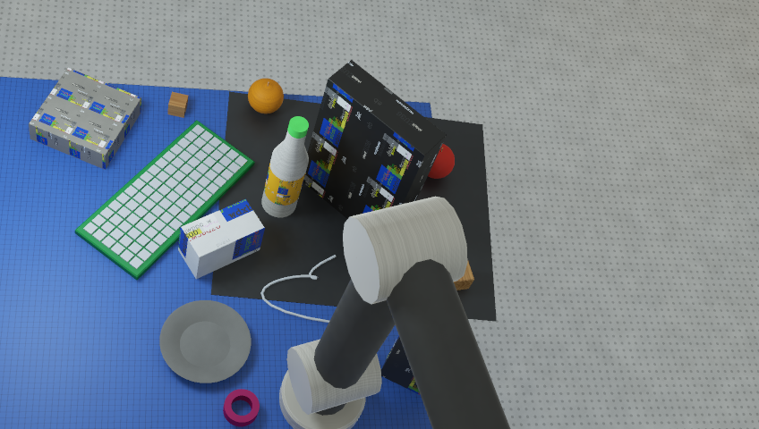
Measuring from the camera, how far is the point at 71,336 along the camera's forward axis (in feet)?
5.195

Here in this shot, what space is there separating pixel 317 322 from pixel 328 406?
22.3 centimetres

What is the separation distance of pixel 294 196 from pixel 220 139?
189 mm

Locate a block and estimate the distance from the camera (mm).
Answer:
(177,105), 1811 mm

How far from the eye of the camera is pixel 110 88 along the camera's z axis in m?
1.780

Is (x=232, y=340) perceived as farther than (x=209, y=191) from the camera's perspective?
No

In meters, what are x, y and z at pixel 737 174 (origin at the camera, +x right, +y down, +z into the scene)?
(1.042, -0.116, 3.017)

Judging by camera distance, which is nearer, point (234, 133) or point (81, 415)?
point (81, 415)

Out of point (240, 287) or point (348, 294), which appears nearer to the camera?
point (348, 294)

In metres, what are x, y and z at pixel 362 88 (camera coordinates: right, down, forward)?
(-0.027, -0.193, 1.586)

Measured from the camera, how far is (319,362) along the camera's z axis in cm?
144.6

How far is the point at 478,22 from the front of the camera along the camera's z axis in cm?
310.9

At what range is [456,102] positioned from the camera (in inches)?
115.31

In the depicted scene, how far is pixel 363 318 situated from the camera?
126.4cm

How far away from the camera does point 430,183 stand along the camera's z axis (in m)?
1.876

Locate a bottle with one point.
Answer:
(286, 171)

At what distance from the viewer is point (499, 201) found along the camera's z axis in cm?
278.3

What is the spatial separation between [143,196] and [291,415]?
0.448 m

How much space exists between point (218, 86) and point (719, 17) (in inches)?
65.24
